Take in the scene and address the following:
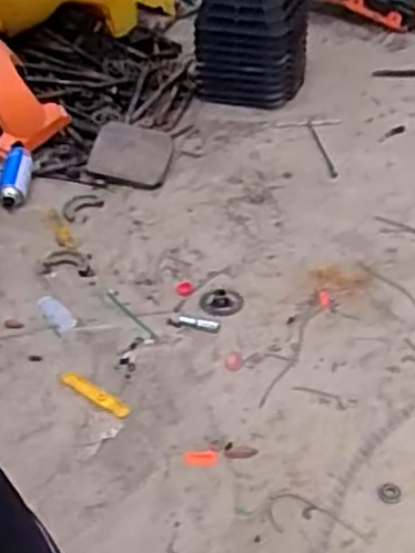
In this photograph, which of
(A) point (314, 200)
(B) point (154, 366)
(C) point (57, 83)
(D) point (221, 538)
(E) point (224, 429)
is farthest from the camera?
(C) point (57, 83)

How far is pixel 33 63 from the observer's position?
6.188 feet

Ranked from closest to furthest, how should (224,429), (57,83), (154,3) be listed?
(224,429), (57,83), (154,3)

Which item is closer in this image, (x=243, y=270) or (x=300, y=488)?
(x=300, y=488)

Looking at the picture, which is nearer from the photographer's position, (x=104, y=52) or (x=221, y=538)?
(x=221, y=538)

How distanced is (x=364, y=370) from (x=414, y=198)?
0.603m

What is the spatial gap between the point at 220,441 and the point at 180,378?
0.157 metres

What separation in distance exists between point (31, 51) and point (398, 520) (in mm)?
1460

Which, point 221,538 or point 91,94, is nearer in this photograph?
point 221,538

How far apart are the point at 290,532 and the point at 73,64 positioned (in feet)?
4.613

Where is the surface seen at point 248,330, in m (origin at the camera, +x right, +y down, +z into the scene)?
(0.077, 0.104, 1.353)

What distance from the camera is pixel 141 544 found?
3.392ft

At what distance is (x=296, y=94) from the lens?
2064 mm

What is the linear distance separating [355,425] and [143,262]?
57.6 cm

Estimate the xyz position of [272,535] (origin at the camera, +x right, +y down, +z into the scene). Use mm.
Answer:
(96, 385, 1024)

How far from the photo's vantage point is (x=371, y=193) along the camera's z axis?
1.725 metres

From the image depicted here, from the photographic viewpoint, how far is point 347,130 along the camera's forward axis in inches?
75.30

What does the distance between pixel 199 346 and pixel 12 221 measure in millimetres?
562

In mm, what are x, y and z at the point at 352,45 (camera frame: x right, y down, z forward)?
(460, -721, 2344)

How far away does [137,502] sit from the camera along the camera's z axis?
1.084m

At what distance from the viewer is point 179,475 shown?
3.648 feet

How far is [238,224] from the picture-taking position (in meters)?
1.619

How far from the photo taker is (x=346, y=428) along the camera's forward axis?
116.9 cm
